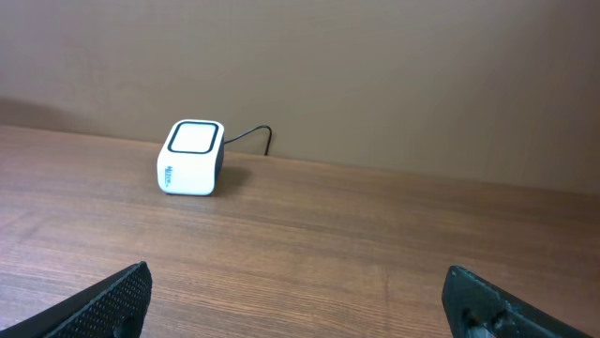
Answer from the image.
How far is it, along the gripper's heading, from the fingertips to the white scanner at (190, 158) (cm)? 35.7
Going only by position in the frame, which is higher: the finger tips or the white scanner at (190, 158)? the white scanner at (190, 158)
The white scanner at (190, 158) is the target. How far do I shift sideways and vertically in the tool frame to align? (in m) 0.165 left, then 0.108 down
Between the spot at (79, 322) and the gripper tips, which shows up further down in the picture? the spot at (79, 322)
